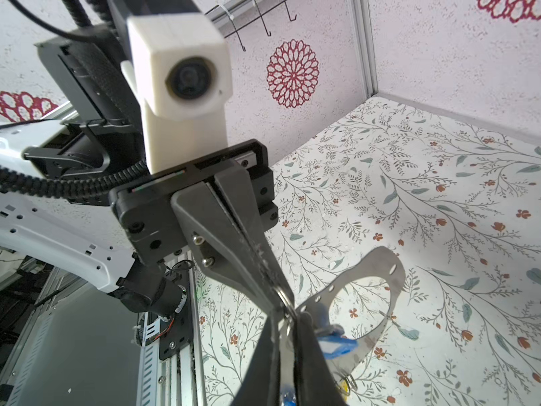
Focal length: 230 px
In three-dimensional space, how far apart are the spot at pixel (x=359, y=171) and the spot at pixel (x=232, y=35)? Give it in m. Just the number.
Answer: 0.45
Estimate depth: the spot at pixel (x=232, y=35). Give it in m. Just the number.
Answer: 0.57
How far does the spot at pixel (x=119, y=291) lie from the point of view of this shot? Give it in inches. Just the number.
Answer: 16
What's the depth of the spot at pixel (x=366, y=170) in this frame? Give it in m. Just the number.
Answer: 0.52
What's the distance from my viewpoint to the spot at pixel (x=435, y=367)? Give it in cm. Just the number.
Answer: 27
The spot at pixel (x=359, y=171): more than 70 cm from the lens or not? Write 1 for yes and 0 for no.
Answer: 0
